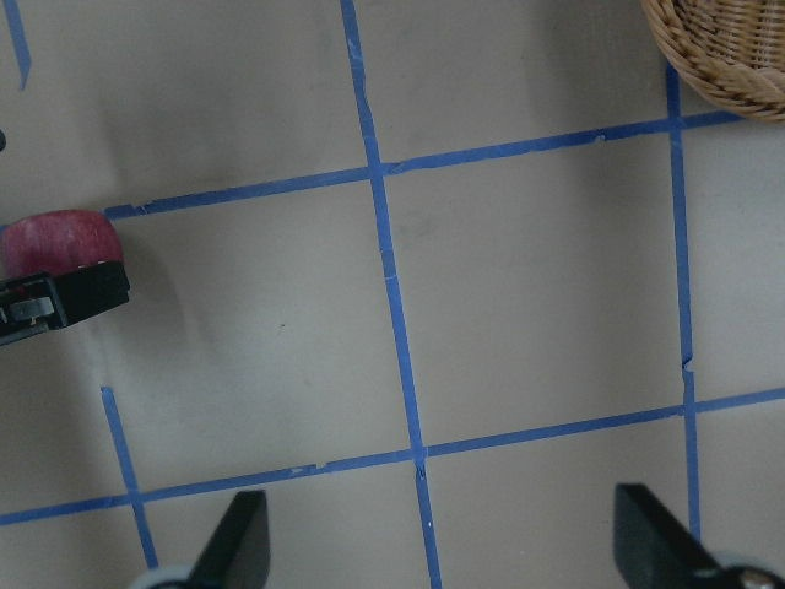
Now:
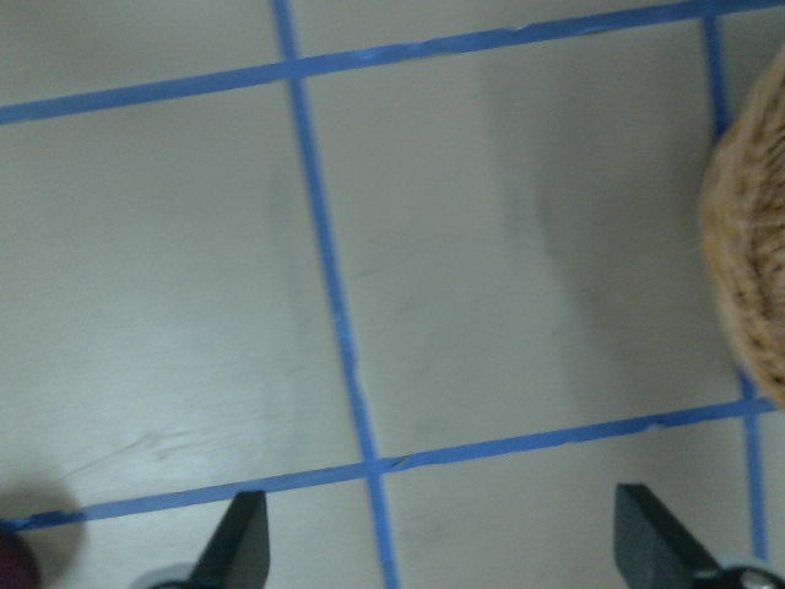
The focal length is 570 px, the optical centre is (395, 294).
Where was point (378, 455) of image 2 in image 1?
[379, 160]
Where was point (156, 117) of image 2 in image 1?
out of view
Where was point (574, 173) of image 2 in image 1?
out of view
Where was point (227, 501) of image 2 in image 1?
[262, 197]
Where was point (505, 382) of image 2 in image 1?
[482, 99]
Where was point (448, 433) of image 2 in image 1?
[436, 142]
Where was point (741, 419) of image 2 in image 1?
[668, 134]
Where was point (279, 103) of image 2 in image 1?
out of view
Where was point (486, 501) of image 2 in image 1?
[466, 200]
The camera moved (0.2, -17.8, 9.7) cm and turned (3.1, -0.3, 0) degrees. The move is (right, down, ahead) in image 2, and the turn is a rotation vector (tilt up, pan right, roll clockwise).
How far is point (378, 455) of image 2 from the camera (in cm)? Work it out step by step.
In image 1: (379, 160)
Lens distortion: small
With the camera's turn undone = (379, 160) rotated by (-3.1, 0.3, 0) degrees = (382, 192)
Disparity in y = 192 - 455 = -263 px
Pixels from centre = 192 - 294 = -102 px
Depth = (focal length · move down - pixels from centre · move ahead) / disparity = (570 · (-17.8) - (-102) · 9.7) / (-263) = (-10146 - (-989.4)) / (-263) = -9156.6 / (-263) = 34.8 cm
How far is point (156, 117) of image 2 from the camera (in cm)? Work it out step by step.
In image 1: out of view, so can't triangulate
Estimated depth ≈ 31.5 cm
